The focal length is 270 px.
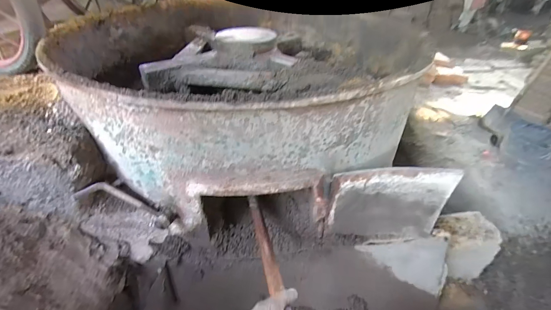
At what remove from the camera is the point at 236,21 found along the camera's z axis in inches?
66.87

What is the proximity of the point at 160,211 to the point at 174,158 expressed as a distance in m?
0.222

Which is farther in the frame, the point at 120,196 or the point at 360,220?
the point at 360,220

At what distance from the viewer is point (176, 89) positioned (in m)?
1.074

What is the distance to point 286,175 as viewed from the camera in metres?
0.781

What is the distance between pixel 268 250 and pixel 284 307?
197 millimetres

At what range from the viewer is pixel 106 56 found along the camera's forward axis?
1.303 metres

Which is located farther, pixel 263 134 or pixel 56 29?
pixel 56 29

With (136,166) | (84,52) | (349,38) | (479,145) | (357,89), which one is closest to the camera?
(357,89)

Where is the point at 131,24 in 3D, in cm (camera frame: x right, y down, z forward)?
(-73.3, -66.5, 140.2)

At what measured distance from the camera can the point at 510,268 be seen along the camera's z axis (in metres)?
1.286

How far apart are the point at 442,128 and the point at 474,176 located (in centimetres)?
56.2

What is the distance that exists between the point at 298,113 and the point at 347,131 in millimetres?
179

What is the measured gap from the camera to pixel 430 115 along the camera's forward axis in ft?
7.444

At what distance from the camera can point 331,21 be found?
61.51 inches

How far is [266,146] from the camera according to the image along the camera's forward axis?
70.5 centimetres

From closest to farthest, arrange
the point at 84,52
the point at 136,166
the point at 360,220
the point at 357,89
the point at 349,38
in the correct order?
1. the point at 357,89
2. the point at 136,166
3. the point at 360,220
4. the point at 84,52
5. the point at 349,38

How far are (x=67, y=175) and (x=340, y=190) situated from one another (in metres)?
0.771

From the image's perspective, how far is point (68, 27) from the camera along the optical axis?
105.8cm

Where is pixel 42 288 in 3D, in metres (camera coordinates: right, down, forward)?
(-0.583, 0.336, 0.688)

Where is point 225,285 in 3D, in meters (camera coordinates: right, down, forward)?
(-0.185, 0.481, 1.014)

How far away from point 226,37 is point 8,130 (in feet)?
2.653
